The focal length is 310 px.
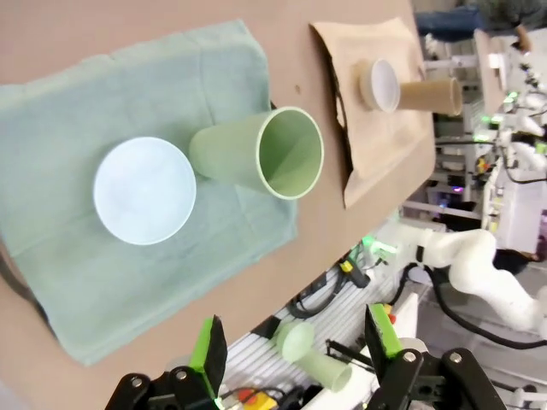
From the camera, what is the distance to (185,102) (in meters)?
0.352

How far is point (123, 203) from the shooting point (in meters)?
0.309

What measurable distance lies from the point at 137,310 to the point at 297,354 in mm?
571

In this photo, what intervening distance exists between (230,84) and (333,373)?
28.22 inches

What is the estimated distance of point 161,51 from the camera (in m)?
0.324

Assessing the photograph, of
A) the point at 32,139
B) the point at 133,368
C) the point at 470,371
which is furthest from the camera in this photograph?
the point at 133,368

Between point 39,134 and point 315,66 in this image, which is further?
point 315,66

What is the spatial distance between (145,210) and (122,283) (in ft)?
0.352

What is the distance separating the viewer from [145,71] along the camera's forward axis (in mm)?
321

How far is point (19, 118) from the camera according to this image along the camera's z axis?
9.43 inches

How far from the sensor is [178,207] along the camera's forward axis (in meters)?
0.329

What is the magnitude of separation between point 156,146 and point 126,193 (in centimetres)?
6.0

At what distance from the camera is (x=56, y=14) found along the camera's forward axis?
0.240 meters

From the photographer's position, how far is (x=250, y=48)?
14.63 inches

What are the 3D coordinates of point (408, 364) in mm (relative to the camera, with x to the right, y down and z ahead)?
(45, 49, 84)

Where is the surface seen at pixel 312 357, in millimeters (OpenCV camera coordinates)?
(121, 402, 786)

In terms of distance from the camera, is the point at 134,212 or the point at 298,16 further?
the point at 298,16

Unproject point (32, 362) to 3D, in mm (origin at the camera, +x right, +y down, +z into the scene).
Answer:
(-303, 193, 279)

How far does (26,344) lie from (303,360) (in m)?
0.703

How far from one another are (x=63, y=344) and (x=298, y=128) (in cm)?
38.5

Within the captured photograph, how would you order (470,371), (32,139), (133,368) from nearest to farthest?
(470,371), (32,139), (133,368)

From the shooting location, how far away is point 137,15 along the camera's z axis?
0.315 m
